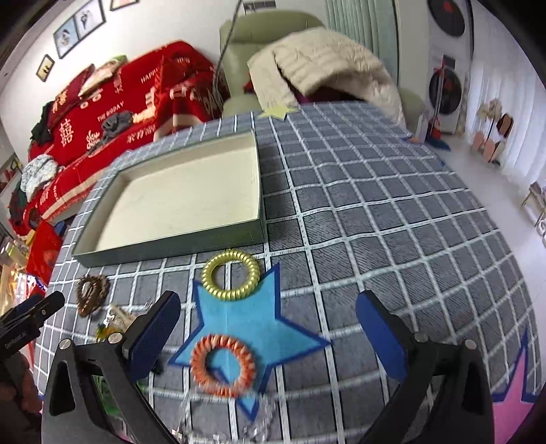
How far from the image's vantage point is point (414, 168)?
0.832 feet

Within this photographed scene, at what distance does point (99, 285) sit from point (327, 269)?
276 millimetres

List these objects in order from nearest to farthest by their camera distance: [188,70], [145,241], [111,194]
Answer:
[145,241], [111,194], [188,70]

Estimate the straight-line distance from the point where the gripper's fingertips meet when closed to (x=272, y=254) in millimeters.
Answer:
75

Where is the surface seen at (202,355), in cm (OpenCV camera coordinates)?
(-5.2, 9.8, 14.3)

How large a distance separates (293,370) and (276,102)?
2.371ft

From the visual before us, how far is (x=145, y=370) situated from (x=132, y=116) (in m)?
1.68

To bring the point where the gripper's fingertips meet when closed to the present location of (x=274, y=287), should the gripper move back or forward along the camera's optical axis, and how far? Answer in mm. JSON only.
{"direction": "forward", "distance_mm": 52}

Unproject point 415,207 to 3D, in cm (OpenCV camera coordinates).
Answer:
(18.0, -3.1, 20.9)

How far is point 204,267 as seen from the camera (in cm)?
19.7

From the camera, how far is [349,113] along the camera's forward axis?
1.314 feet

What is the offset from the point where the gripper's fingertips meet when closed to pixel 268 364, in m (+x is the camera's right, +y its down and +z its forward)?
(0.000, 0.064, 0.011)

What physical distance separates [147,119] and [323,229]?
4.563 feet

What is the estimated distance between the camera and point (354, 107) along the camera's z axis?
1.402ft

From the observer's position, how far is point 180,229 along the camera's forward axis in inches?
9.54

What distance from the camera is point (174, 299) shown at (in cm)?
9.7

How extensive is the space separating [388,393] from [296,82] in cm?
76.4

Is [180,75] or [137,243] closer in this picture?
[137,243]

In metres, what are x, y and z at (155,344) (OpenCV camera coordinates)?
(-0.049, 0.049, 0.073)

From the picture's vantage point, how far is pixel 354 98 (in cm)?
60.7

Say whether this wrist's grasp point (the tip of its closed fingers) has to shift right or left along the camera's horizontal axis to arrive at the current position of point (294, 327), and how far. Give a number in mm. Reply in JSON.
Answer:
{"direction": "right", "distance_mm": 21}

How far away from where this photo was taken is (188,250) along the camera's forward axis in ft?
0.69

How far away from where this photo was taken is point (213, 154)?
0.34 meters

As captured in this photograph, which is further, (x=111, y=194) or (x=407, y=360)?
(x=111, y=194)

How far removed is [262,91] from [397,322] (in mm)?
805

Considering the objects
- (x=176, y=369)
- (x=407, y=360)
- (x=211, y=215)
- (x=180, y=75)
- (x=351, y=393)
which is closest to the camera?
(x=407, y=360)

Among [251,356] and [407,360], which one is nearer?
[407,360]
